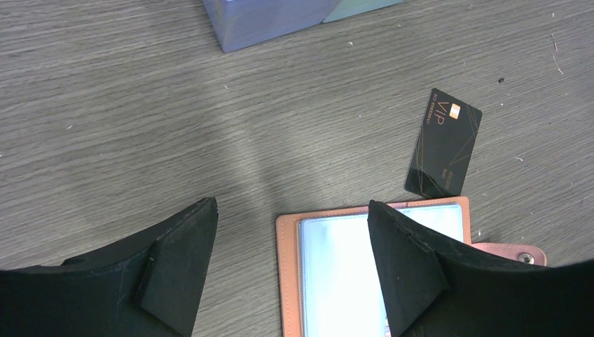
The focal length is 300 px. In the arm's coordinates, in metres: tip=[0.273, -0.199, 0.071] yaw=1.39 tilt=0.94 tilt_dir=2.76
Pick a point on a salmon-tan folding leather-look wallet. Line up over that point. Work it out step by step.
Salmon-tan folding leather-look wallet: pixel (289, 222)
Going straight down, the gripper lands at: (268, 200)
Offset right in the picture ≈ 0.014 m
Offset up in the picture ≈ -0.016 m
Picture right, in the arm's axes = (cos(yaw), sin(yaw)) = (cos(1.39), sin(1.39)) = (0.180, 0.984)
Picture up, in the arm's axes = (-sin(yaw), cos(yaw)) = (-0.984, 0.180)
Move = offset right × picture right + offset up × picture up = 0.014 × (0.180, 0.984) + (-0.016) × (-0.984, 0.180) = (0.018, 0.011) m
New position = tip + move = (0.273, -0.199) + (0.018, 0.011) = (0.291, -0.188) m
Distance to move = √(0.018² + 0.011²) = 0.021 m
Already lined up (within 0.02 m)? 0.021 ≥ 0.02, so no
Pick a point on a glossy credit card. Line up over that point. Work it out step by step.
Glossy credit card: pixel (440, 161)
Going straight down, the gripper lands at: (268, 200)
Offset right in the picture ≈ 0.140 m
Offset up in the picture ≈ 0.030 m
Picture right, in the arm's axes = (cos(yaw), sin(yaw)) = (cos(1.39), sin(1.39)) = (0.180, 0.984)
Picture up, in the arm's axes = (-sin(yaw), cos(yaw)) = (-0.984, 0.180)
Move = offset right × picture right + offset up × picture up = 0.140 × (0.180, 0.984) + 0.030 × (-0.984, 0.180) = (-0.004, 0.143) m
New position = tip + move = (0.273, -0.199) + (-0.004, 0.143) = (0.269, -0.056) m
Distance to move = √((-0.004)² + 0.143²) = 0.143 m
Already lined up (within 0.02 m)? 0.143 ≥ 0.02, so no
